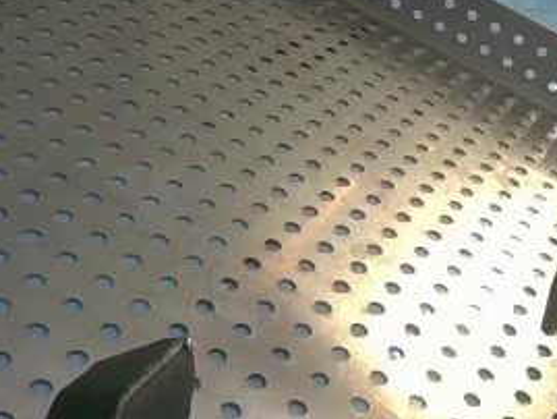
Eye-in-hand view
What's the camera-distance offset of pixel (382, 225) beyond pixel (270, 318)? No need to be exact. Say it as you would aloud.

Fifty-eight millimetres.

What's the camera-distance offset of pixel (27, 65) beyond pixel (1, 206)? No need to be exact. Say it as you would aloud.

Seventy millimetres.

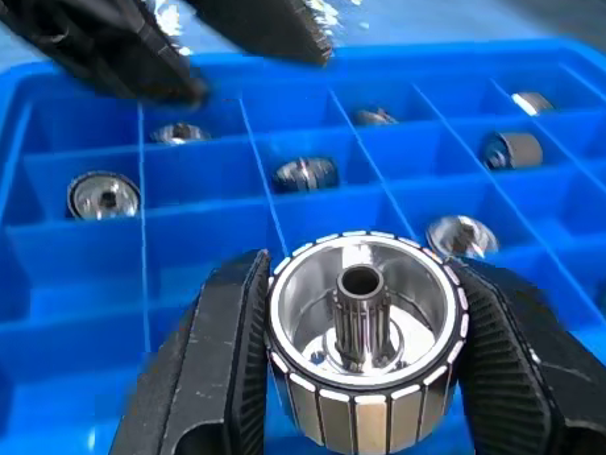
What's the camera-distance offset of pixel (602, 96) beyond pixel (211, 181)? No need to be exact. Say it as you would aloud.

Fifty millimetres.

